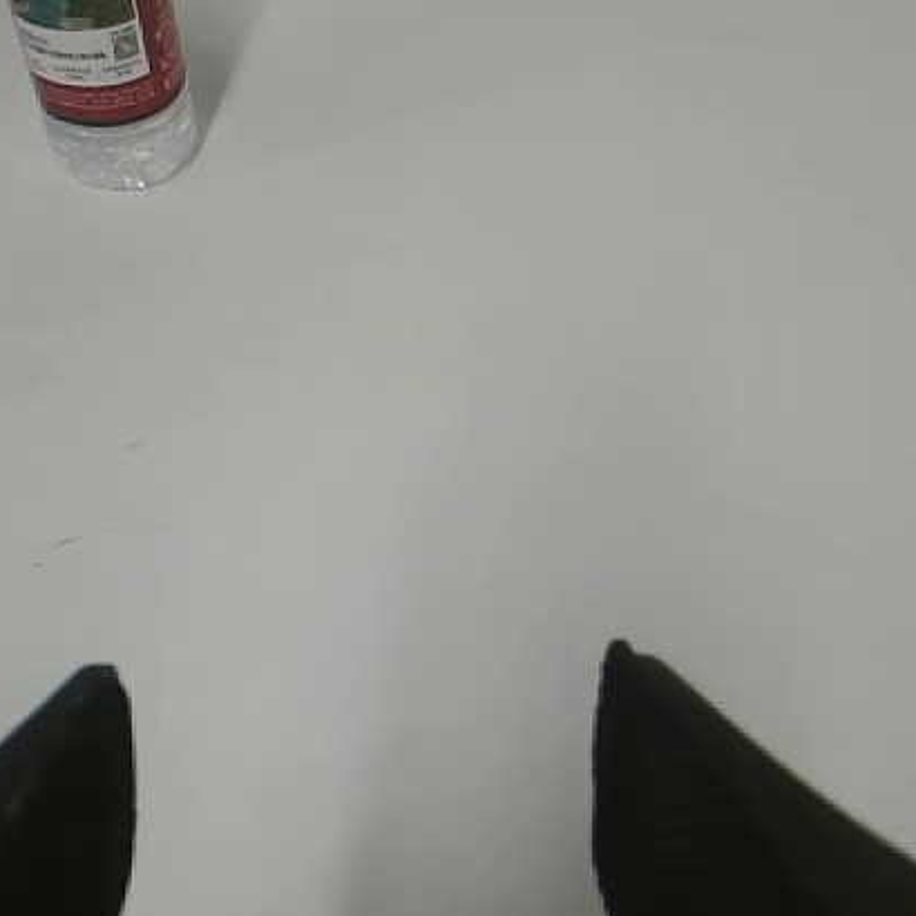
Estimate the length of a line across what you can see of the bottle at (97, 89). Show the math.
Actual span ≈ 5.9 cm
Edge pixels: (42, 101), (184, 73)
Span in pixels = sqrt((184 - 42)^2 + (101 - 73)^2) = 145 px
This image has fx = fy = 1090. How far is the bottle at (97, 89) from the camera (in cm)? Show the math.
Depth = focal length * actual span / span in pixels = 1090 * 5.9 / 145 = 44.4 cm
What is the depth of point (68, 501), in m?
0.39
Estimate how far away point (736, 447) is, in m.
0.41
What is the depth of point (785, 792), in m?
0.09
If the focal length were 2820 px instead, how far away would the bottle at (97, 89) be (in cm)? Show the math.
Depth = focal length * actual span / span in pixels = 2820 * 5.9 / 145 = 114.7 cm
